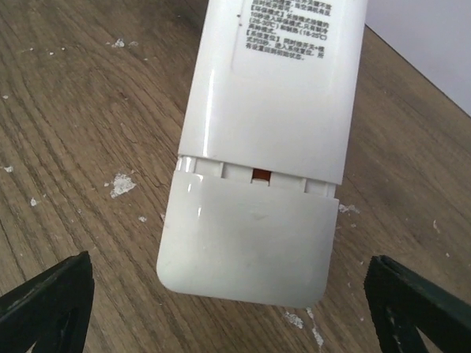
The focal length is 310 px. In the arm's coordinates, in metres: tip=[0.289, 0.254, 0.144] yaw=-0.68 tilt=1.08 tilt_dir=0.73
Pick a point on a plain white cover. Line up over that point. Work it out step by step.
Plain white cover: at (250, 239)
Where the gripper would land: (241, 275)
Gap right in the image ≈ 0.000 m
Gap up in the image ≈ 0.008 m
Image right, in the arm's axes = (cos(yaw), sin(yaw)) = (cos(-0.68), sin(-0.68)) = (0.778, -0.629)
Image up, in the arm's axes = (-sin(yaw), cos(yaw)) = (0.629, 0.778)
Move = gap right * image right + gap up * image up = 0.000 * (0.778, -0.629) + 0.008 * (0.629, 0.778) = (0.005, 0.006) m
New position = tip + move = (0.289, 0.254) + (0.005, 0.006) = (0.294, 0.260) m
Distance to move = sqrt(0.005^2 + 0.006^2) = 0.008 m
Lined up before moving (within 0.02 m)? 0.008 < 0.02, so yes
